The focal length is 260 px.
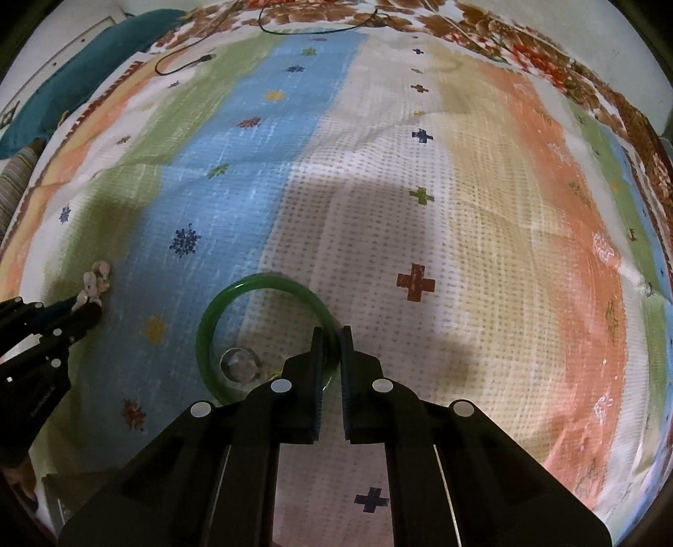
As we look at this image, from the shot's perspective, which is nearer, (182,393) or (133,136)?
(182,393)

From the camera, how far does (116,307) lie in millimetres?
127

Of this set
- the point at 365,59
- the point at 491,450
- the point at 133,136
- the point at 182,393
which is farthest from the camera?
the point at 365,59

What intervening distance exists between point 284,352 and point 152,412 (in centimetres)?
9.2

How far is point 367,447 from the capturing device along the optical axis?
0.10m

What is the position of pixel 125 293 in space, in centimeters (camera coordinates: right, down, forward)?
(-14.2, 1.2, 13.2)

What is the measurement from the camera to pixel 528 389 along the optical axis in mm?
106

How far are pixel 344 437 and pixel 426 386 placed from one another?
46 millimetres

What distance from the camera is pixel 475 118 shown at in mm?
182

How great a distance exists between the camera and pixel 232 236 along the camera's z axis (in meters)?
0.14

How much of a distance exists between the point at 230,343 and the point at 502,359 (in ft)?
0.47

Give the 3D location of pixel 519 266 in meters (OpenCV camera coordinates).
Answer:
(0.114, -0.005, 0.132)

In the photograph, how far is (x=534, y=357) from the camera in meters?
0.11

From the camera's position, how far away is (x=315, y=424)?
6.6cm

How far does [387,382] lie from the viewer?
80 mm

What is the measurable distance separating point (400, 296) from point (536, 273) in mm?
97

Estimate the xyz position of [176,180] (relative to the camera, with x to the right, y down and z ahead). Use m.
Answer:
(-0.122, -0.072, 0.162)

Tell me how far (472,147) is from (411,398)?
0.19 m

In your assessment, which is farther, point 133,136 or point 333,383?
point 133,136

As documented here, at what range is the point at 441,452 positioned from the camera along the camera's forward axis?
60 mm

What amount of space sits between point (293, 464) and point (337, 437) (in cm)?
2.7

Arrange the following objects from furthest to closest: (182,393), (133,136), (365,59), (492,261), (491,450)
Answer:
(365,59) → (133,136) → (492,261) → (182,393) → (491,450)

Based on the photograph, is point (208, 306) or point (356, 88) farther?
point (356, 88)
